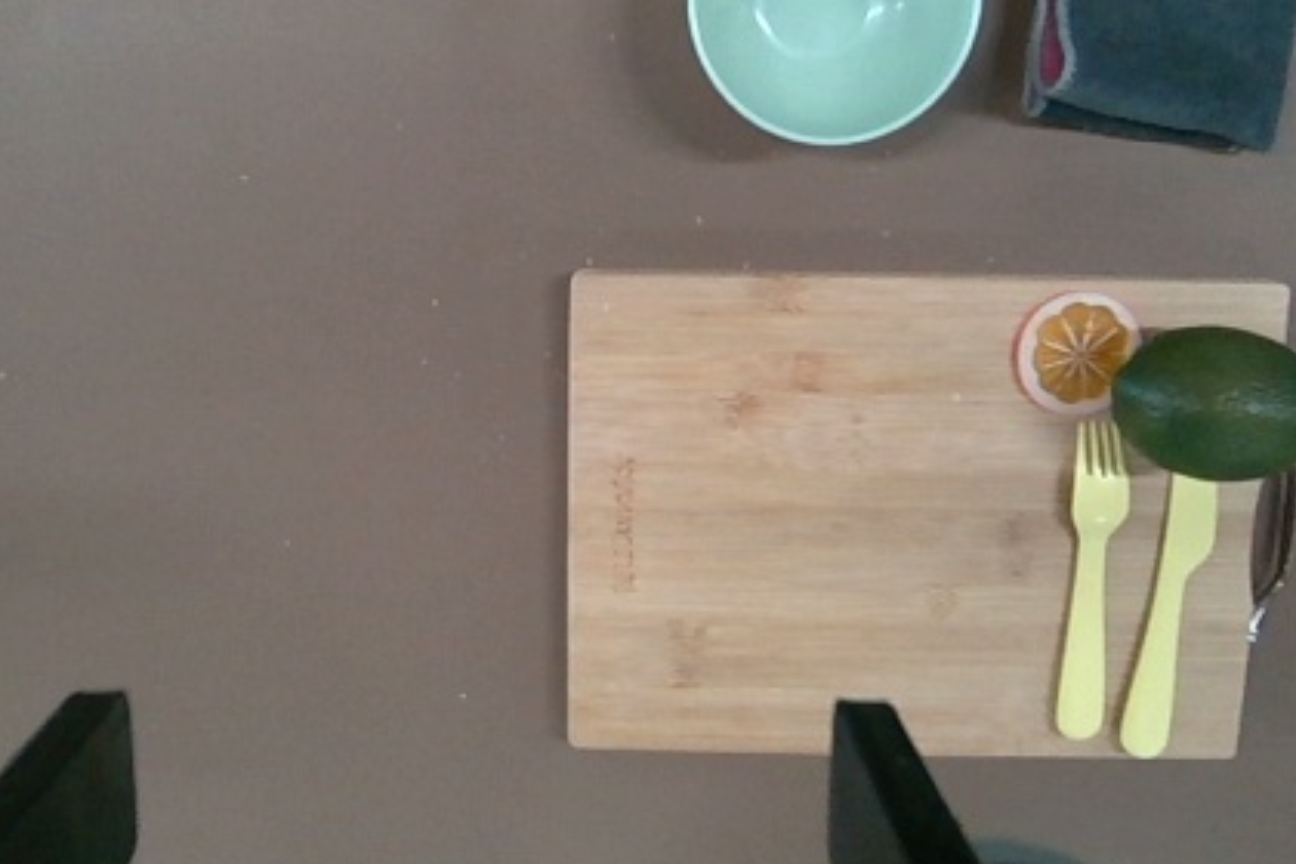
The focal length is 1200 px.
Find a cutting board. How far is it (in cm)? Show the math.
Position in the image: (816, 504)
Endpoints: (923, 751), (929, 279)
Size in pixels = √((929 - 923)² + (751 - 279)²) = 472 px
Actual size ≈ 23.6 cm
Distance = focal length × actual size / size in pixels = 1200 × 23.6 / 472 = 60.0 cm
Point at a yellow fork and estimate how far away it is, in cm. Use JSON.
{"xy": [1096, 461], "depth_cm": 55.0}
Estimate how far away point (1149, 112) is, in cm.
51.3
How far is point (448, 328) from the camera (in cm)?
57.2
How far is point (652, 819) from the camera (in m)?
0.61
